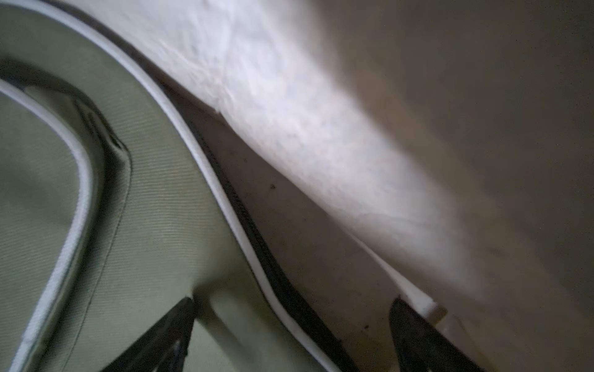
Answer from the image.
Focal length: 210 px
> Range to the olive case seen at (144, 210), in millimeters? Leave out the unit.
98
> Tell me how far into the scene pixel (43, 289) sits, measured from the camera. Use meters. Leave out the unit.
0.105
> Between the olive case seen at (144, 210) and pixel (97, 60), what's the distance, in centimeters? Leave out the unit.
6.0
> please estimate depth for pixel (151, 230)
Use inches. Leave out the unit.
3.9
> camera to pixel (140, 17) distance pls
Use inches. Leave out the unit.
2.9
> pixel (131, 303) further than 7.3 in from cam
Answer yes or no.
no
